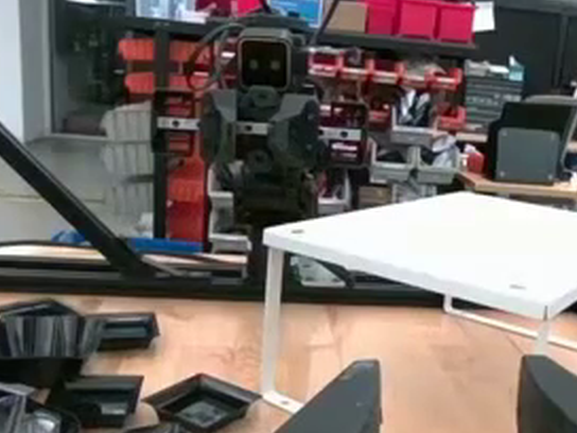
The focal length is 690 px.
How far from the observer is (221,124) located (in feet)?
1.878

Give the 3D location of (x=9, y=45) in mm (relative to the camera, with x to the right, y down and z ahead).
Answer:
(-1735, -1066, 4648)

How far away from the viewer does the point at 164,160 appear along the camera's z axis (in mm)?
2608

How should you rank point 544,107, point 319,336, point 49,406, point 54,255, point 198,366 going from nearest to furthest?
1. point 49,406
2. point 198,366
3. point 319,336
4. point 54,255
5. point 544,107

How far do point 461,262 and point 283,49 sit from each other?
0.262m

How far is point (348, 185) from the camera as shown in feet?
7.584

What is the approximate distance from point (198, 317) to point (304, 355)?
5.20 inches

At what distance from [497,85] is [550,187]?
48.92 inches

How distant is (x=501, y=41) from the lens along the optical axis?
4.400 metres

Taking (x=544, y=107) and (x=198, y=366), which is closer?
(x=198, y=366)

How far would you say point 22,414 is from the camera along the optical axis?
452 millimetres

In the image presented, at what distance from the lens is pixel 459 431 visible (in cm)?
49.2

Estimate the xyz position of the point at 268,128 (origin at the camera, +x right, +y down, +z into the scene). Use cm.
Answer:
(-1.4, -6.9, 56.1)

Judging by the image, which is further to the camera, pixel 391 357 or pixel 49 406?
pixel 391 357

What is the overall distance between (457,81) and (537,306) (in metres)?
1.983

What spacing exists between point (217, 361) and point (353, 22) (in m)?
1.791

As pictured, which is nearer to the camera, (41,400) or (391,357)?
(41,400)

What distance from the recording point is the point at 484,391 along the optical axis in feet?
1.848

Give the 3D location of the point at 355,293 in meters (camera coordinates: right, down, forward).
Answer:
(0.077, 0.088, 0.769)

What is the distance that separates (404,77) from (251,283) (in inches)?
63.19

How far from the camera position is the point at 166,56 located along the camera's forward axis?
2.545 metres

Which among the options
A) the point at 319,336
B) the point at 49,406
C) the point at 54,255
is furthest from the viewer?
the point at 54,255

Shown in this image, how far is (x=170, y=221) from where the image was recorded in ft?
8.909
